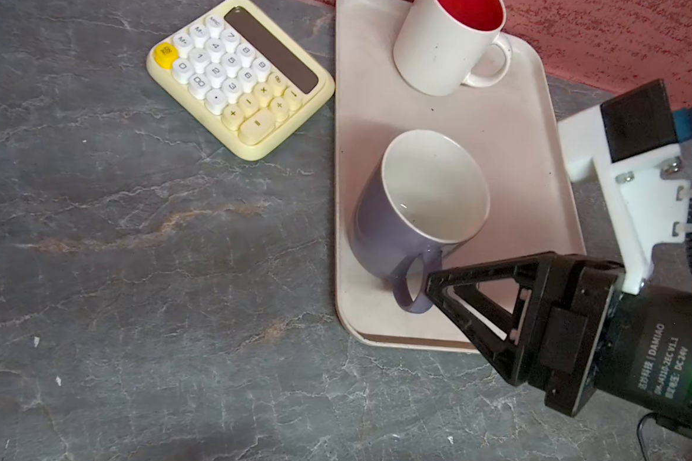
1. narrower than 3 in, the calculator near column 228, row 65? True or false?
False
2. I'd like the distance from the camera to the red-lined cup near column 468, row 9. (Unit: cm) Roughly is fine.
Around 41 cm
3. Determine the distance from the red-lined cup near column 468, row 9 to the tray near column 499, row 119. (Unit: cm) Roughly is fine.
Around 11 cm
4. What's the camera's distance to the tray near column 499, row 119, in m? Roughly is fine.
Around 0.46 m
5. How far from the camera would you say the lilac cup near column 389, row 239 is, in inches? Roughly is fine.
Around 11 in
